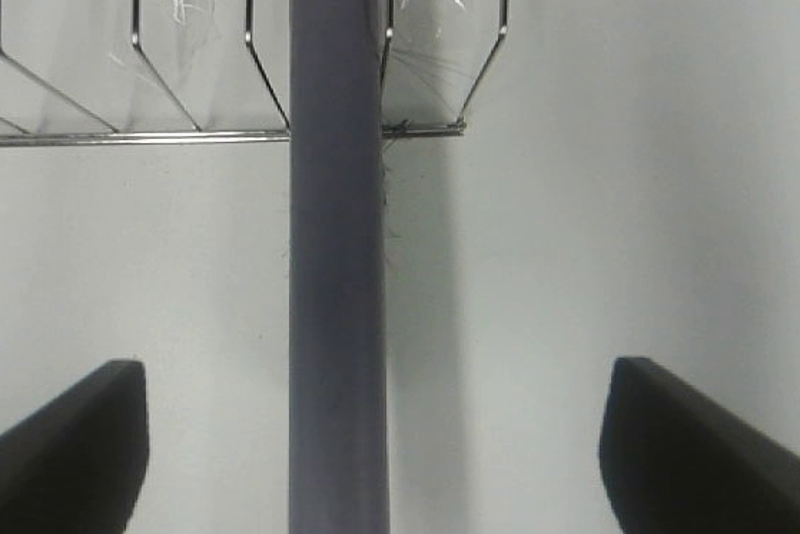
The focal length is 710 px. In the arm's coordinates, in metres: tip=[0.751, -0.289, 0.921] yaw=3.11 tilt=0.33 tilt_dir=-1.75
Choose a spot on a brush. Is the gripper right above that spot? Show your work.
Brush: pixel (337, 334)
Spot straight below the gripper: (353, 320)
Gap right in the image ≈ -0.005 m
Gap up in the image ≈ -0.004 m
Image right, in the arm's axes = (cos(yaw), sin(yaw)) = (cos(3.11), sin(3.11)) = (-1.000, 0.032)
Image up, in the arm's axes = (-sin(yaw), cos(yaw)) = (-0.032, -1.000)
Move = gap right × image right + gap up × image up = -0.005 × (-1.000, 0.032) + (-0.004) × (-0.032, -1.000) = (0.005, 0.004) m
Goal = tip + move = (0.751, -0.289) + (0.005, 0.004) = (0.756, -0.285) m
Length of the move = √(0.005² + 0.004²) = 0.006 m
Lined up (within 0.02 m)? 0.006 < 0.02, so yes
